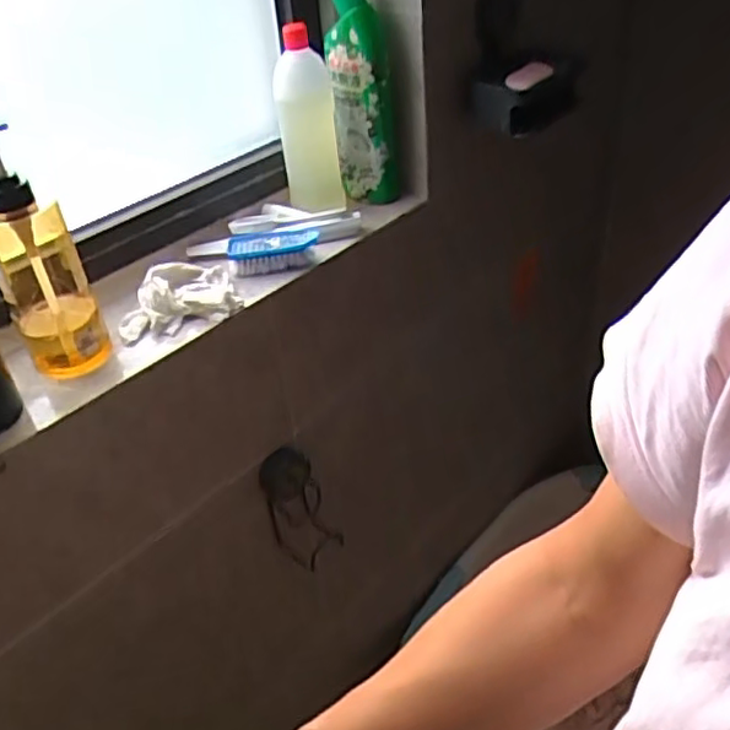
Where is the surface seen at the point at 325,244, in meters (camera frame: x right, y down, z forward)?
(-0.042, -0.130, 0.798)

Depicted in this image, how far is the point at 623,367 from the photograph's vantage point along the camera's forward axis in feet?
1.069

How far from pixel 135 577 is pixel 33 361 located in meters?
0.252

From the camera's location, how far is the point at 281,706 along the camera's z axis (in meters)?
1.126

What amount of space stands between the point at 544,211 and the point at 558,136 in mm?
112

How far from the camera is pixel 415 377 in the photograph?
3.419 ft

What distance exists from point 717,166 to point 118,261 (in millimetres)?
1054

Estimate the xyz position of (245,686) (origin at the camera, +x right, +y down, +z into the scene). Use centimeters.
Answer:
(-17.0, 45.8, 106.9)

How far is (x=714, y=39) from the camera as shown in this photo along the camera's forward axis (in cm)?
117.1

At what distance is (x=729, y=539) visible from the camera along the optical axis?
0.265 meters

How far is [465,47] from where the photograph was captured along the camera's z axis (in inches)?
32.34

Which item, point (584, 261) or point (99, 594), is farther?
point (584, 261)

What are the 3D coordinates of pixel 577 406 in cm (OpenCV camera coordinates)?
(40.6, 7.9, 142.9)

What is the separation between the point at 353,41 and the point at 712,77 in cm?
71.9

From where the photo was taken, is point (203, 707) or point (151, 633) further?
point (203, 707)

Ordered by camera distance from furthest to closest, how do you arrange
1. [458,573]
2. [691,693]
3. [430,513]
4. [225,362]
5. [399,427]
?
[458,573]
[430,513]
[399,427]
[225,362]
[691,693]

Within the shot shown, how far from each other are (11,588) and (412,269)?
55.0cm

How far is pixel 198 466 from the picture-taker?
0.728 m

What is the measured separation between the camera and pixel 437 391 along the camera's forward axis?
3.641 ft

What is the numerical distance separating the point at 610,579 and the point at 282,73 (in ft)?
1.978

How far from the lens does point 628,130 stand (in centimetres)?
116.1

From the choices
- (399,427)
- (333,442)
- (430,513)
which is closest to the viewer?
(333,442)

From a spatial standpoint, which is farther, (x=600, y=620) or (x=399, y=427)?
(x=399, y=427)
